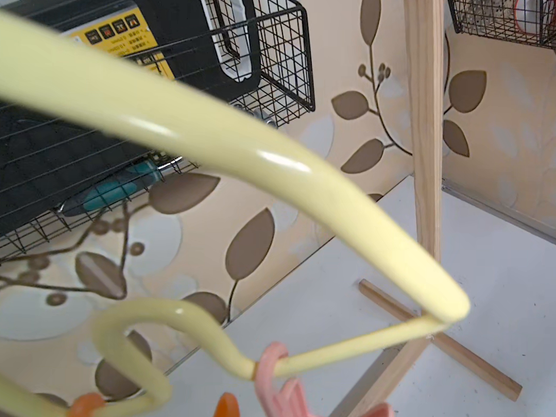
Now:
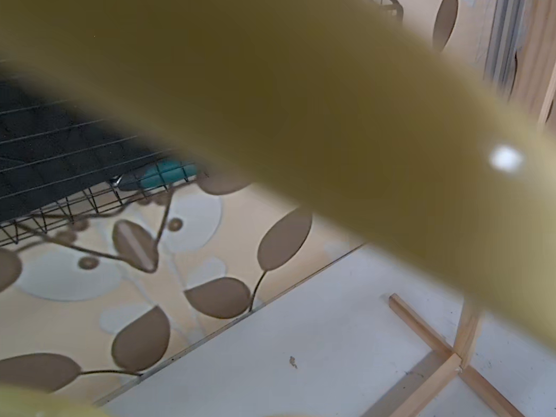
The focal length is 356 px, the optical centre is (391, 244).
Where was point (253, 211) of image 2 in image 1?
[212, 224]
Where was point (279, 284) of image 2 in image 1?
[253, 291]
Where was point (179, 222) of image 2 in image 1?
[140, 246]
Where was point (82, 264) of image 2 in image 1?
[49, 301]
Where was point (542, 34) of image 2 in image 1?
[421, 14]
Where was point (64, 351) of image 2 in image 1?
[48, 389]
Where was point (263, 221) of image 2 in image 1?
[225, 232]
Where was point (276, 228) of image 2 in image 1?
[239, 237]
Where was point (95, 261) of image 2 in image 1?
[63, 296]
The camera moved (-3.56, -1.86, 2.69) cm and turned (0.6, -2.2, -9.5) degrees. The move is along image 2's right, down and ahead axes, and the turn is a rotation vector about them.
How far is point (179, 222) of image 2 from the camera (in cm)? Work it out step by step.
In image 1: (140, 246)
Lens distortion: small
Without the rotation = (140, 246) rotated by (-0.6, 2.2, 9.5) degrees = (163, 210)
Shift in x = 163 − 179 = -16 px
Pixels from centre = 163 − 391 = -228 px
Depth = (focal length × move right − pixels from centre × move ahead) / shift = (356 × (-3.56) − (-228) × 2.69) / (-16) = (-1267.36 − (-613.32)) / (-16) = -654.04 / (-16) = 40.9 cm
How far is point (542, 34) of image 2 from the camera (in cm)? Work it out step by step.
In image 1: (421, 14)
Lens distortion: small, but non-square pixels can throw off triangulation
Depth by eye ≈ 20.4 cm
